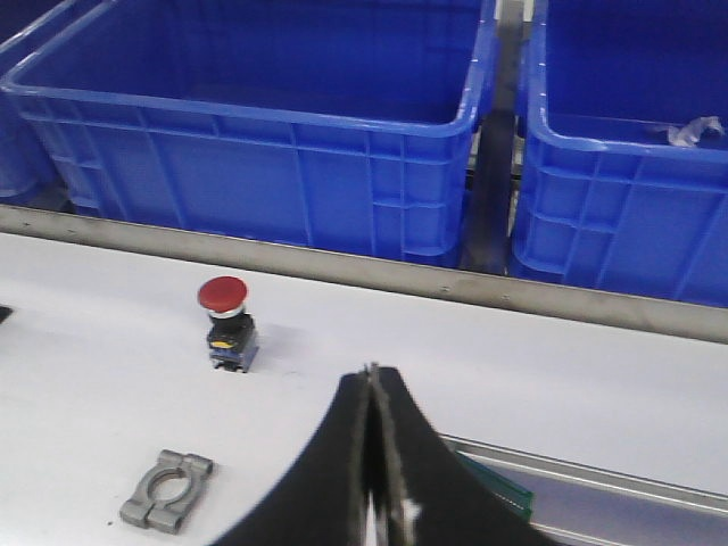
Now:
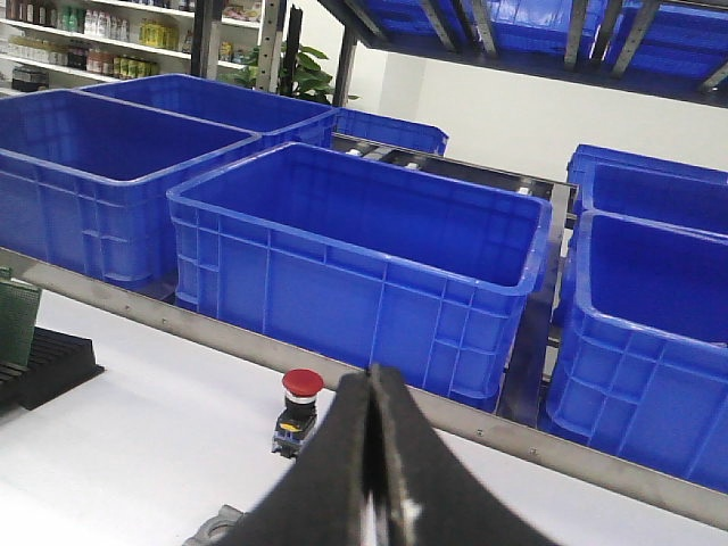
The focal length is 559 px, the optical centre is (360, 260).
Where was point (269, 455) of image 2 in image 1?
[211, 373]
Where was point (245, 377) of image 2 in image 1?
[174, 281]
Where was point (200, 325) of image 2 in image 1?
[111, 230]
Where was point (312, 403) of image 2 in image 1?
[241, 312]
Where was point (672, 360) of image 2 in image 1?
[651, 176]
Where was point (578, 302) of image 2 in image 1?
[532, 125]
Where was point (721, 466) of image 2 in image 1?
[714, 278]
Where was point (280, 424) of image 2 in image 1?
[212, 343]
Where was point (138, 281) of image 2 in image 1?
[25, 193]
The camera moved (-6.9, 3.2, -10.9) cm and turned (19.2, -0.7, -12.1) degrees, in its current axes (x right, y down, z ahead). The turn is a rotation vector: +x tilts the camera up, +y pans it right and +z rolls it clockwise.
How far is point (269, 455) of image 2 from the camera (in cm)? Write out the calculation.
Same point in image 1: (211, 373)
Lens distortion: small
Without the rotation = (211, 373) rotated by (-19.2, 0.7, 12.1) degrees = (156, 548)
Shift in x = 156 - 269 = -113 px
Pixels from centre = 156 - 360 = -204 px
Depth = (focal length · move right - pixels from centre · move ahead) / shift = (559 · (-6.9) - (-204) · (-10.9)) / (-113) = (-3857.1 - 2223.6) / (-113) = -6080.7 / (-113) = 53.8 cm
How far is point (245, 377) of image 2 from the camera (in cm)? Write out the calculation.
Same point in image 1: (174, 281)
Lens distortion: small
Without the rotation = (174, 281) rotated by (-19.2, 0.7, 12.1) degrees = (150, 434)
Shift in x = 150 - 245 = -95 px
Pixels from centre = 150 - 360 = -210 px
Depth = (focal length · move right - pixels from centre · move ahead) / shift = (559 · (-6.9) - (-210) · (-10.9)) / (-95) = (-3857.1 - 2289) / (-95) = -6146.1 / (-95) = 64.7 cm
